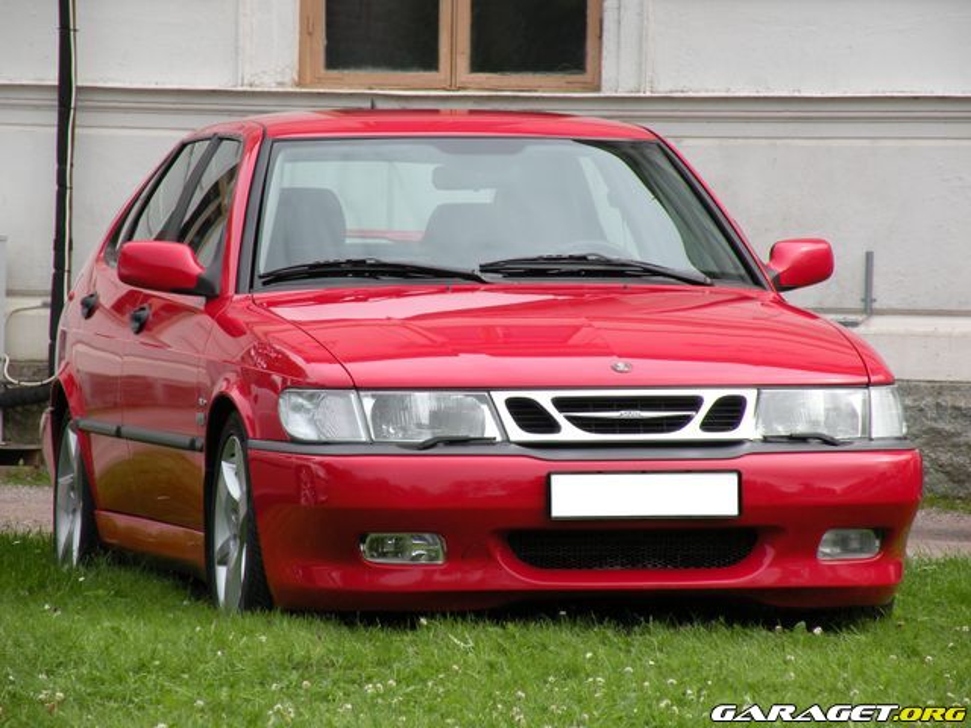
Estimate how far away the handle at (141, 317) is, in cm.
1863.7
